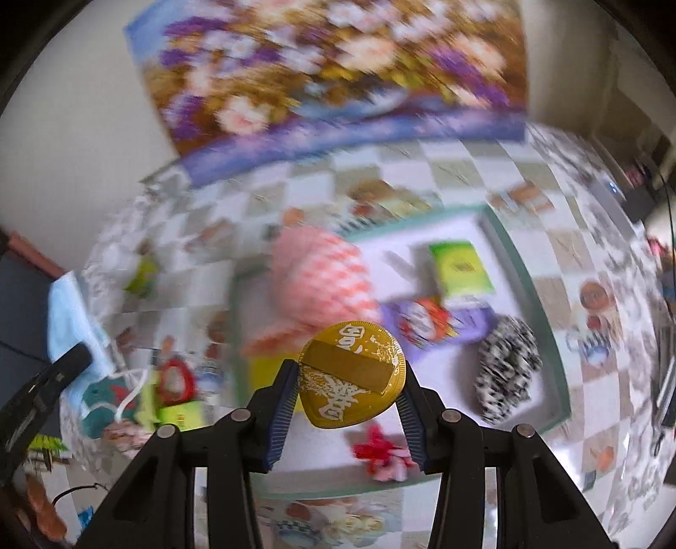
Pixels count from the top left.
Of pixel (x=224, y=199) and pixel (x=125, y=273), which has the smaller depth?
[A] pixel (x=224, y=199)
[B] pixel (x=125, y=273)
[B]
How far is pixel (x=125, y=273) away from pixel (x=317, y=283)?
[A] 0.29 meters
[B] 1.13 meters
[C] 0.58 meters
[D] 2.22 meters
[A]
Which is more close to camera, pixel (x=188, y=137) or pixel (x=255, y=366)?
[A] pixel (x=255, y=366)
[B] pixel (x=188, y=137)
[A]
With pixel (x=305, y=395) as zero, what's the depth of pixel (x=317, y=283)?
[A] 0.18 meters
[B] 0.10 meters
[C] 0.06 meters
[B]
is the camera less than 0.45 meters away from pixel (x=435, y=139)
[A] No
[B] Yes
[B]
